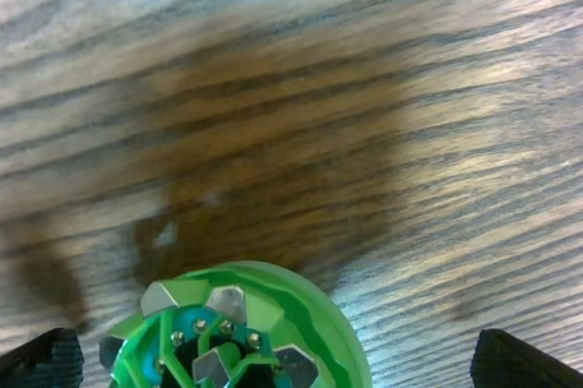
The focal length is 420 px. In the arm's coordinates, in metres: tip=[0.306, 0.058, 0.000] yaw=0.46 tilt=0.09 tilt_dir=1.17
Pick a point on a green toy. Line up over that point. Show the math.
Green toy: at (231, 342)
Going straight down, the gripper lands at: (267, 324)
Gap right in the image ≈ -0.009 m
Gap up in the image ≈ 0.017 m (measured parallel to the ground, though from here the point appears below the landing spot)
Image right, in the arm's axes = (cos(yaw), sin(yaw)) = (cos(0.46), sin(0.46)) = (0.896, 0.444)
Image up, in the arm's axes = (-sin(yaw), cos(yaw)) = (-0.444, 0.896)
Move = gap right × image right + gap up × image up = -0.009 × (0.896, 0.444) + 0.017 × (-0.444, 0.896) = (-0.016, 0.011) m
Target = tip + move = (0.306, 0.058) + (-0.016, 0.011) = (0.290, 0.069) m
Distance to move = √((-0.016)² + 0.011²) = 0.019 m
Lined up to begin with (within 0.02 m)? 0.019 < 0.02, so yes
